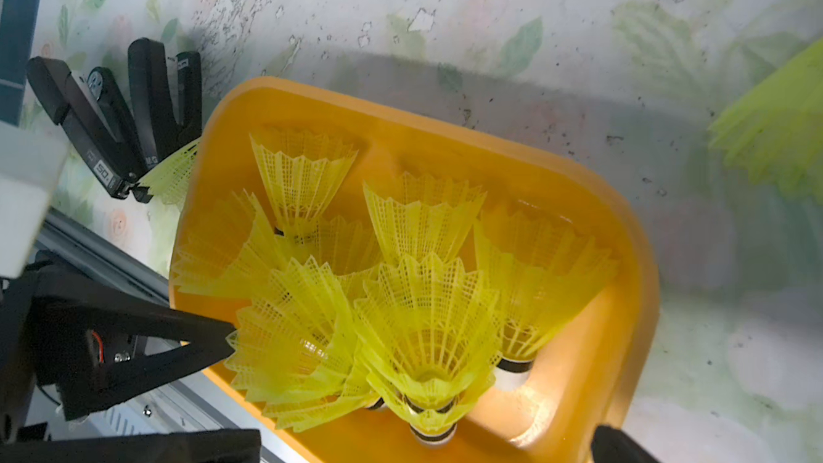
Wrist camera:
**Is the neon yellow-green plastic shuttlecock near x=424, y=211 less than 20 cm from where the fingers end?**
yes

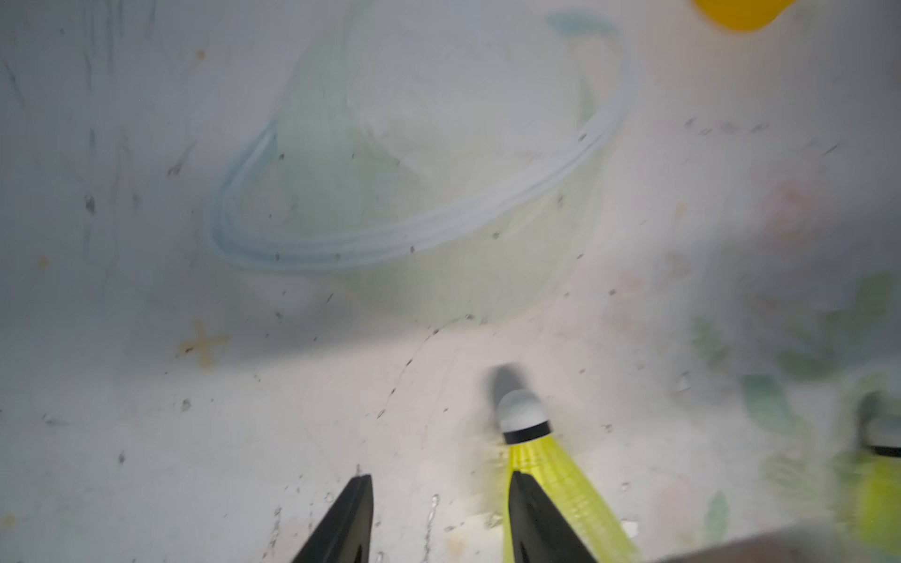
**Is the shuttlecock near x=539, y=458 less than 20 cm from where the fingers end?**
yes

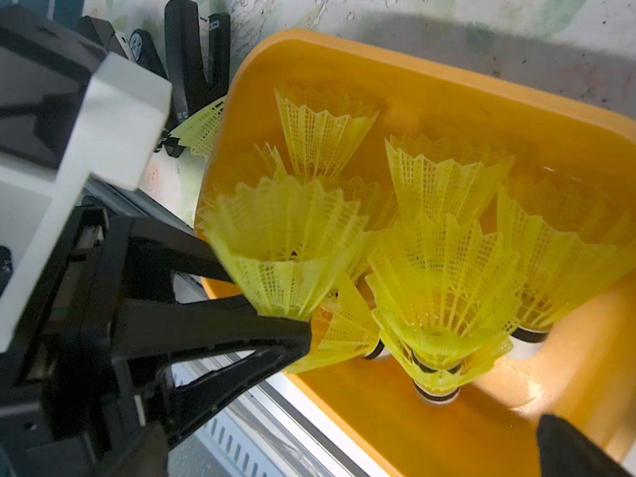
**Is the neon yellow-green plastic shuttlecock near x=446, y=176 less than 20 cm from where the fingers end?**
yes

